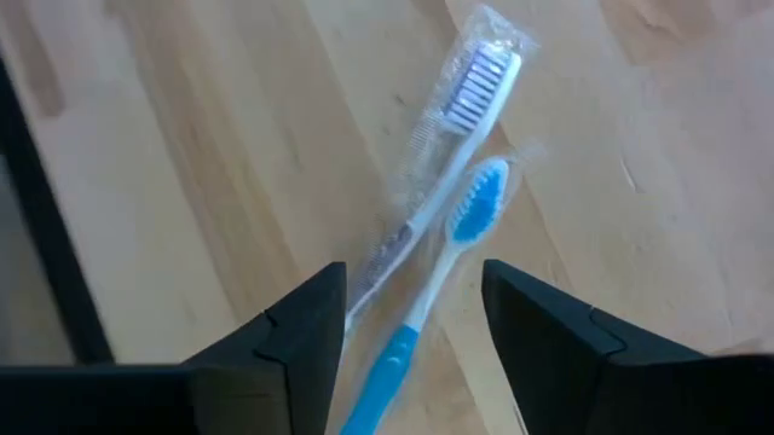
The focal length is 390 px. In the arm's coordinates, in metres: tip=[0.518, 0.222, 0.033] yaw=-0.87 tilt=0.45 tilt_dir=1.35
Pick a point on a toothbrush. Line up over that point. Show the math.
Toothbrush: at (474, 216)
Spot straight below the gripper: (438, 267)
Offset right in the image ≈ 0.013 m
Offset up in the image ≈ 0.018 m
Image right, in the arm's axes = (cos(yaw), sin(yaw)) = (cos(-0.87), sin(-0.87)) = (0.645, -0.764)
Image up, in the arm's axes = (-sin(yaw), cos(yaw)) = (0.764, 0.645)
Move = offset right · image right + offset up · image up = 0.013 · (0.645, -0.764) + 0.018 · (0.764, 0.645) = (0.022, 0.002) m
Goal = tip + move = (0.518, 0.222) + (0.022, 0.002) = (0.540, 0.224) m
Distance to move = √(0.022² + 0.002²) = 0.022 m
Lined up to begin with (within 0.02 m)? 0.022 ≥ 0.02, so no
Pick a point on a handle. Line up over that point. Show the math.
Handle: at (391, 366)
Spot straight below the gripper: (438, 267)
Offset right in the image ≈ -0.016 m
Offset up in the image ≈ -0.036 m
Image right, in the arm's axes = (cos(yaw), sin(yaw)) = (cos(-0.87), sin(-0.87)) = (0.645, -0.764)
Image up, in the arm's axes = (-sin(yaw), cos(yaw)) = (0.764, 0.645)
Move = offset right · image right + offset up · image up = -0.016 · (0.645, -0.764) + (-0.036) · (0.764, 0.645) = (-0.038, -0.011) m
Goal = tip + move = (0.518, 0.222) + (-0.038, -0.011) = (0.480, 0.211) m
Distance to move = √((-0.038)² + (-0.011)²) = 0.040 m
Lined up to begin with (within 0.02 m)? 0.040 ≥ 0.02, so no
